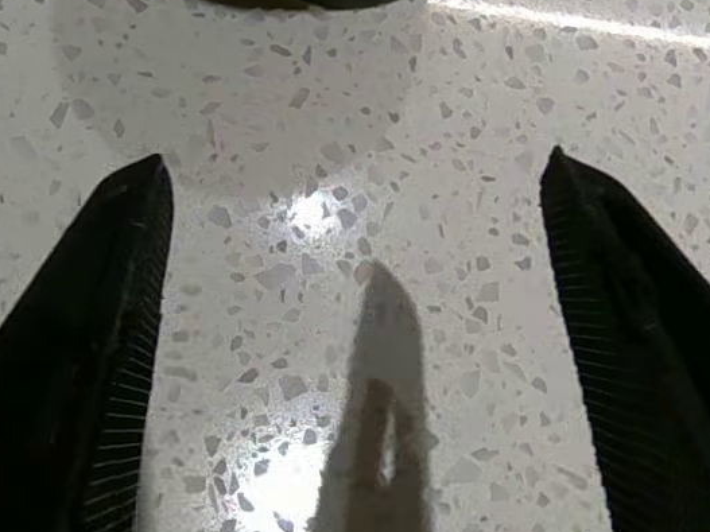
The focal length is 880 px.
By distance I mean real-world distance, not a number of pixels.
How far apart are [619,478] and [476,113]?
10.9 centimetres

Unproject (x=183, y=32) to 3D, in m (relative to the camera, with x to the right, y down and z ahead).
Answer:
(-0.037, -0.051, 0.186)

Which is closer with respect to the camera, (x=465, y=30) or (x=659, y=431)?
(x=659, y=431)

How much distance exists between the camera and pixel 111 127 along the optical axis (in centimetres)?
17.6

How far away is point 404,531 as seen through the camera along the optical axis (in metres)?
0.169

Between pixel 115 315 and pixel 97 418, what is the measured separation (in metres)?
0.015

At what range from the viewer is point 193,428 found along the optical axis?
165 mm

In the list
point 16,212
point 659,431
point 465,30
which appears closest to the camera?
point 659,431

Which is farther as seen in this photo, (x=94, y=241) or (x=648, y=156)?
(x=648, y=156)

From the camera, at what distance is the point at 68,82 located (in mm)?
177

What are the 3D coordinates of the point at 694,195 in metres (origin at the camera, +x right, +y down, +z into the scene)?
(0.076, -0.016, 0.203)

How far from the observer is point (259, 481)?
165 millimetres

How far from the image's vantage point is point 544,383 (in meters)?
0.183

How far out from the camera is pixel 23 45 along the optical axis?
0.177m

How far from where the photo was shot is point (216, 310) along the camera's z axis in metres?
0.171

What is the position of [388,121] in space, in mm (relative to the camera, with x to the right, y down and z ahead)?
(7, -31, 191)

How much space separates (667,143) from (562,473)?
0.081 meters

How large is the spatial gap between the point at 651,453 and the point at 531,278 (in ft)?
0.308

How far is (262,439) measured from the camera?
0.547ft

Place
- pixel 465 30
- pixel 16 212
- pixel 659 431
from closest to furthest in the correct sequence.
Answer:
pixel 659 431 < pixel 16 212 < pixel 465 30

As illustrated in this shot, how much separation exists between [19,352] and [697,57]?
0.595 ft

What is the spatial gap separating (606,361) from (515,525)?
0.075 m

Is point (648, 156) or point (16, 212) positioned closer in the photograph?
point (16, 212)
